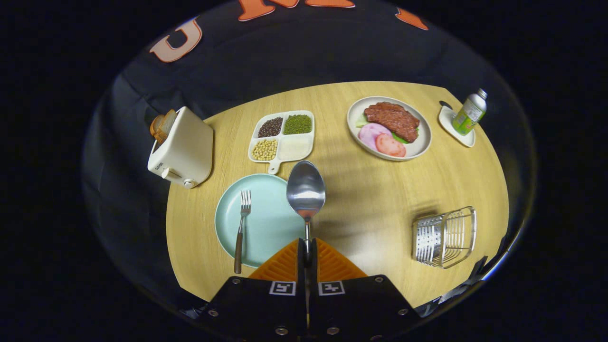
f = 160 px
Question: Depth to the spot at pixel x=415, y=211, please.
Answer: Roughly 23.6 centimeters from the viewpoint.

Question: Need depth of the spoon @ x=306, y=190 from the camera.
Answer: 16.3 centimeters from the camera.

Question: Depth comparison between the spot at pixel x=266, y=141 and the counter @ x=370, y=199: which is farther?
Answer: The more distant is the spot at pixel x=266, y=141.

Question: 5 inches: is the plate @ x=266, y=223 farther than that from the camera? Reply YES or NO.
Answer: YES

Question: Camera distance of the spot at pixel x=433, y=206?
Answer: That's 22.8 centimeters.

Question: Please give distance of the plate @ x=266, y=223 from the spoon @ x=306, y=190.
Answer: That's roughly 17.4 centimeters.

